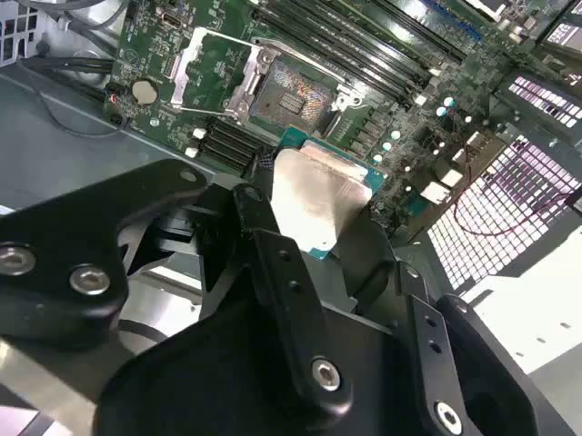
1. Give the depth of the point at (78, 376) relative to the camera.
5.4 cm
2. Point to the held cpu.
(313, 195)
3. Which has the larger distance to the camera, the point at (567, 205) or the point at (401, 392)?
the point at (567, 205)
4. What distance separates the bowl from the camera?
I don't see the bowl anywhere in the frame.
